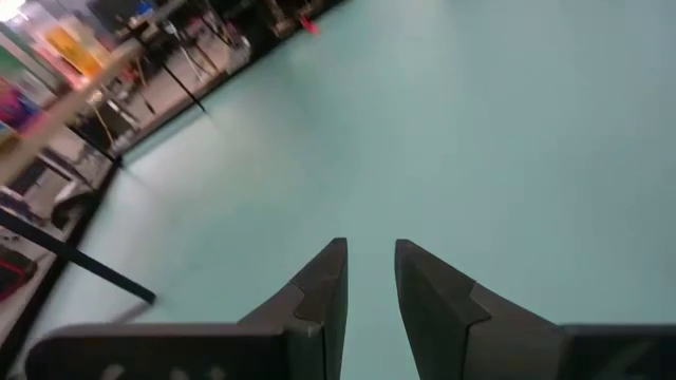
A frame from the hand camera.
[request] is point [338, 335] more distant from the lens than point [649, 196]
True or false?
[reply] False.
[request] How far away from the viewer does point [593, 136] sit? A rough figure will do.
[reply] About 20 cm.
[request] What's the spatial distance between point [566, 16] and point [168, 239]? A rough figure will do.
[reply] About 44 cm.
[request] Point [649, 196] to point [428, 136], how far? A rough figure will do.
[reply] About 14 cm.
